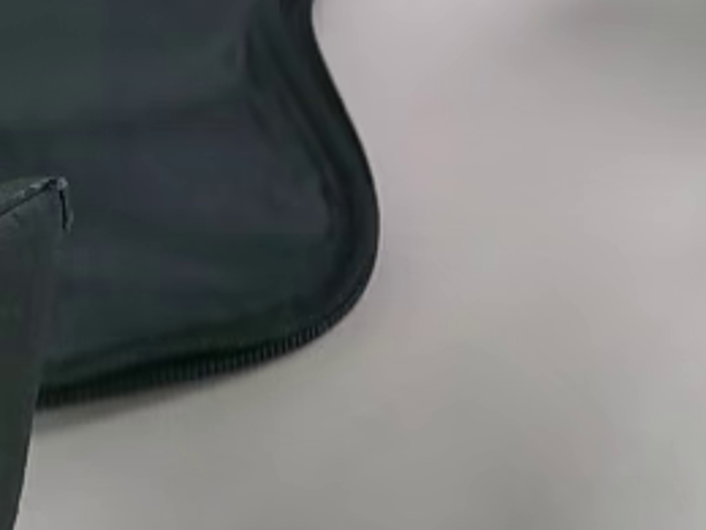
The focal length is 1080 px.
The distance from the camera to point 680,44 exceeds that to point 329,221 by 1.6 in.
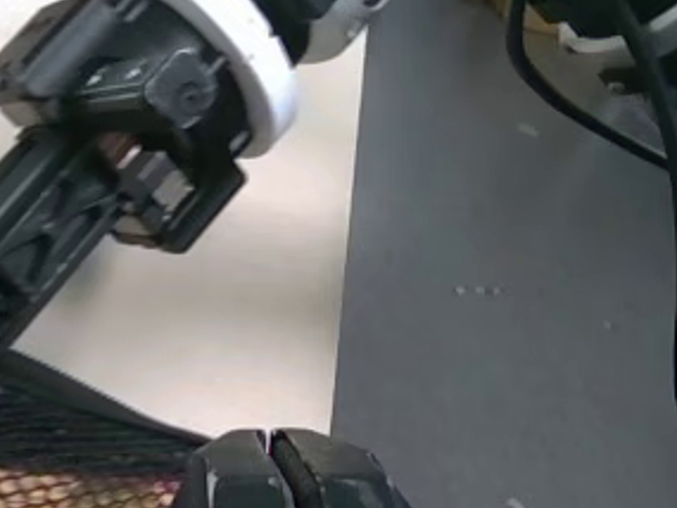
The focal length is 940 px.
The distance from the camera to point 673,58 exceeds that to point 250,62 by 3.1 in.
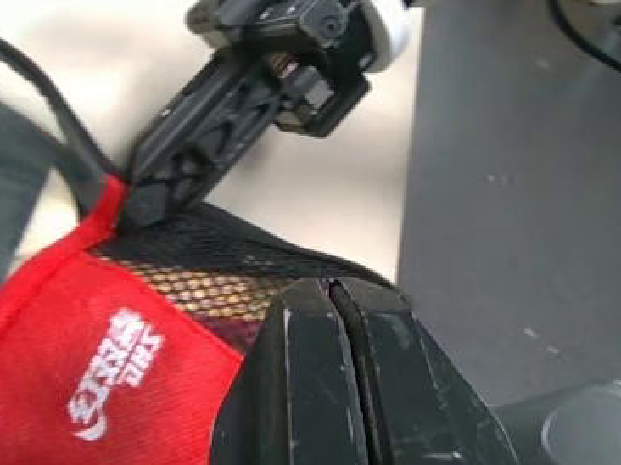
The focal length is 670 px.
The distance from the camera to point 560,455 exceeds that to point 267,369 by 12.2 in.
